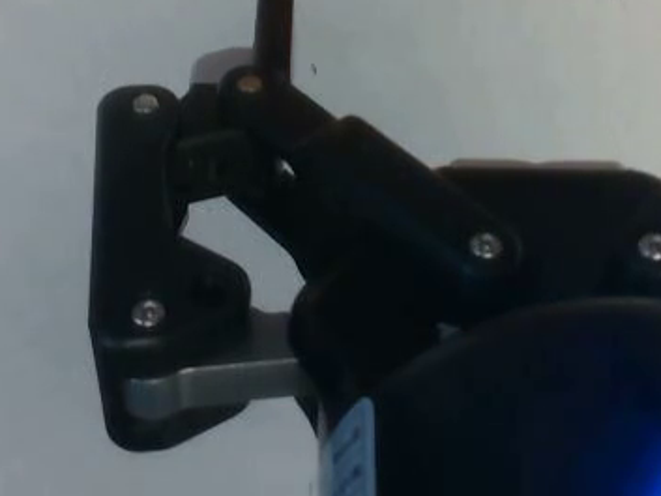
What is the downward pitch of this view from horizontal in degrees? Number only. 52
